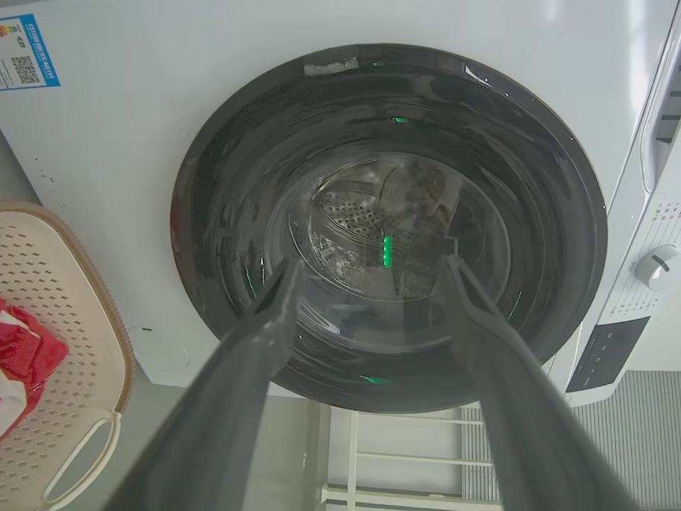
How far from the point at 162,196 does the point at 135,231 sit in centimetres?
8.1

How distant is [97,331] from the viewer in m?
0.470

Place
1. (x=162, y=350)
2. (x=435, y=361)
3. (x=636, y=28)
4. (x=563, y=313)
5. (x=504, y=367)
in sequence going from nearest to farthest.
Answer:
(x=504, y=367), (x=636, y=28), (x=563, y=313), (x=435, y=361), (x=162, y=350)

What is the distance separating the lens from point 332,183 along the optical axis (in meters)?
0.427

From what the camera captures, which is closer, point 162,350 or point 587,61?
point 587,61

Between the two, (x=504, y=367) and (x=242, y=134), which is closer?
(x=504, y=367)

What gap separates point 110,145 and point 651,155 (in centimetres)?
60.0

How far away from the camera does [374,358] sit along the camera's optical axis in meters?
0.511

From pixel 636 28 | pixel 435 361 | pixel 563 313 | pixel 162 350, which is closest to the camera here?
pixel 636 28

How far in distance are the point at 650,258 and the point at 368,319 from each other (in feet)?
1.263

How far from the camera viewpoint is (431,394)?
49.6 centimetres

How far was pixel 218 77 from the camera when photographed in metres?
0.345

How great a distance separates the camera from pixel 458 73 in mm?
279

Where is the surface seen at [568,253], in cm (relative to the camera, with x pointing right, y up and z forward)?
(24.9, 0.2, 35.4)

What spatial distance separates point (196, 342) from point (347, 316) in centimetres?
26.2

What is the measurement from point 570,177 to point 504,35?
0.145 metres

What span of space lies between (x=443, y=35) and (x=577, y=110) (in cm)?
15.1

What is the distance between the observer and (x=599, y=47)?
273 millimetres

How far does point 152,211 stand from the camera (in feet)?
1.499

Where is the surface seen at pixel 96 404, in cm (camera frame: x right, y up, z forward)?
(-31.3, -19.1, 47.2)

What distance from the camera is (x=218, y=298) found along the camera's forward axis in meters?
0.464

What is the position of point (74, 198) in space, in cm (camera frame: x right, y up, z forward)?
(-34.2, 7.4, 47.3)

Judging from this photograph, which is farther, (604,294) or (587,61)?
(604,294)
